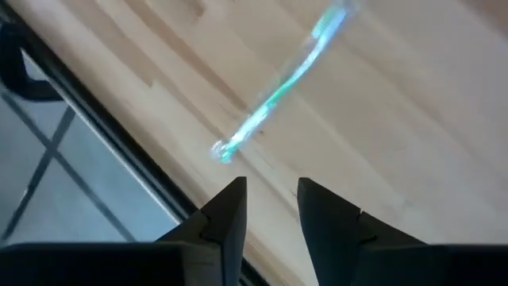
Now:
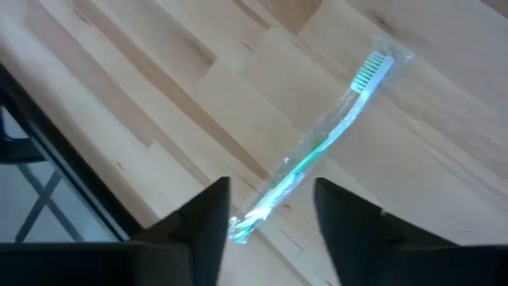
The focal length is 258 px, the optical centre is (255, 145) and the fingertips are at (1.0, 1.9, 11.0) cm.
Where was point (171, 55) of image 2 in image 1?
[167, 5]
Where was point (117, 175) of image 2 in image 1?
[128, 114]
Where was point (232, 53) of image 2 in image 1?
[219, 4]
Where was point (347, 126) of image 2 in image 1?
[308, 66]
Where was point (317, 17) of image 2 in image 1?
out of view
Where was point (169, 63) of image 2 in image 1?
[166, 12]
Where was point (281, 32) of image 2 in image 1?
out of view
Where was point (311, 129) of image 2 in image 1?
[281, 69]
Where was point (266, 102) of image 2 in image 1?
[245, 47]
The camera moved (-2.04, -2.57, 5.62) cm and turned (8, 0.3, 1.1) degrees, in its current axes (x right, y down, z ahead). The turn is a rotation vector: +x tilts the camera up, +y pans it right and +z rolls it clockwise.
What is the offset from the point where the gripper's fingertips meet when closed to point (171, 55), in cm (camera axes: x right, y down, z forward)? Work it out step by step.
In image 1: (167, 5)
Lens distortion: small
With the camera's turn undone = (167, 5) rotated by (-8, -0.3, -1.1) degrees = (169, 50)
Disparity in y = 50 - 55 = -5 px, too small to triangulate
Depth ≈ 22.8 cm
Right of the camera = (x - centre x) · depth / focal length = (171 - 255) · 22.8 / 258 = -7.4 cm
Down from the camera = (y - centre y) · depth / focal length = (55 - 145) · 22.8 / 258 = -8.0 cm
Offset = (right, down, depth) - fingertips = (-7.4, -8.0, 22.8) - (1.0, 1.9, 11.0) = (-8.4, -9.9, 11.8) cm
Between the fingers? no
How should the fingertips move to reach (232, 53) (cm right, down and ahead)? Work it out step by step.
In image 1: (219, 4)
Lens distortion: small, but the shift is too small to rely on once the turn is undone
Depth ≈ 20.8 cm
Right of the camera = (x - centre x) · depth / focal length = (232 - 255) · 20.8 / 258 = -1.9 cm
Down from the camera = (y - centre y) · depth / focal length = (53 - 145) · 20.8 / 258 = -7.4 cm
Offset = (right, down, depth) - fingertips = (-1.9, -7.4, 20.8) - (1.0, 1.9, 11.0) = (-2.9, -9.3, 9.8) cm
Between the fingers? no
